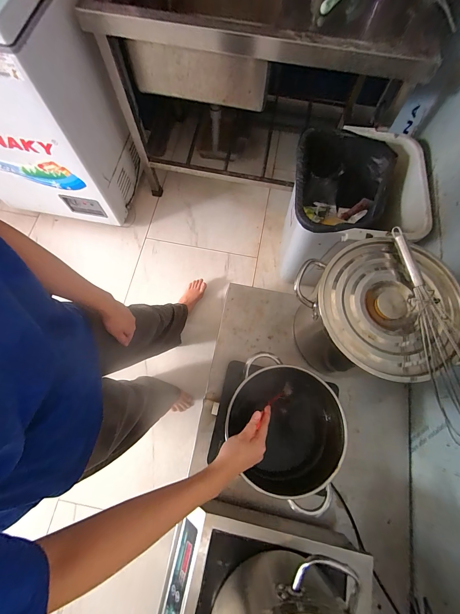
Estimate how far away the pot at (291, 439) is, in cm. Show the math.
Opposite edges: (312, 372), (262, 493)
True span ≈ 31.8 cm
Span in the image = √((312 - 262)² + (493 - 372)²) = 131 px
Focal length ≈ 260 px
Distance = focal length × true span / span in the image = 260 × 31.8 / 131 = 63.1 cm
